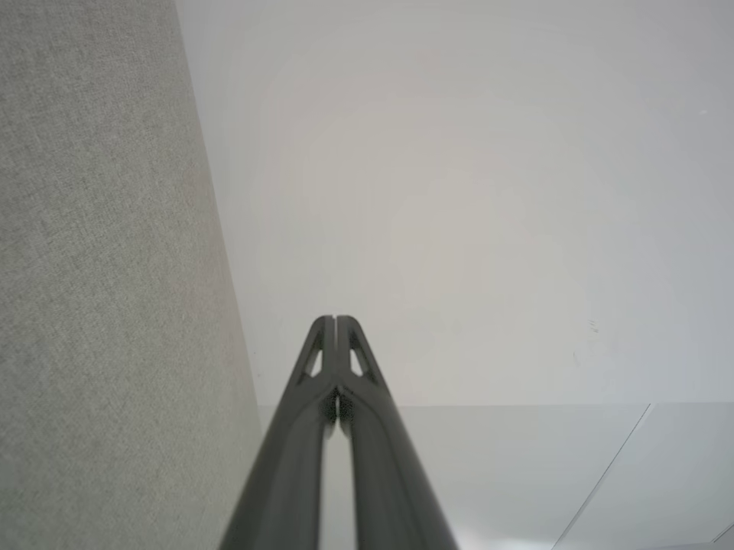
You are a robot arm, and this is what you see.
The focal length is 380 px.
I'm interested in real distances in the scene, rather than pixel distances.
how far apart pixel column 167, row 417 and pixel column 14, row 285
distance from pixel column 167, row 417 to pixel column 14, row 285 is roughly 0.15 metres
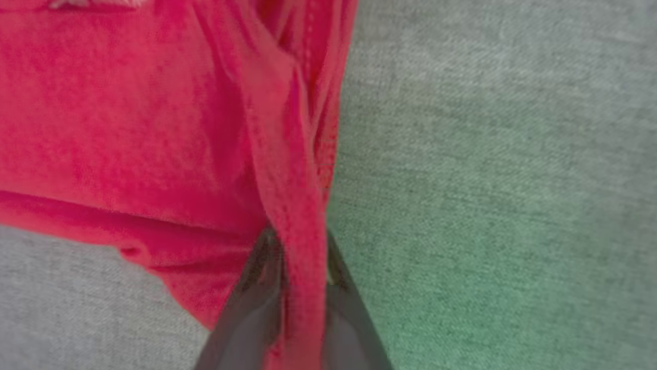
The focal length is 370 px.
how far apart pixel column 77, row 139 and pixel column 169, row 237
distance from pixel column 77, row 139 to pixel column 169, row 237 is roughly 0.04 metres
